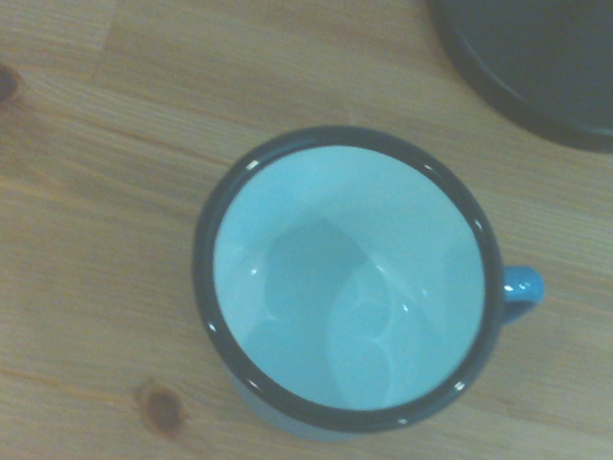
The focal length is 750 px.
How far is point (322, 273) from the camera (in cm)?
28.3
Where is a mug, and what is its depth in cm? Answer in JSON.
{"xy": [357, 293], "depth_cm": 28.4}
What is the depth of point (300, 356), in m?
0.278
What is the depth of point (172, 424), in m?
0.272
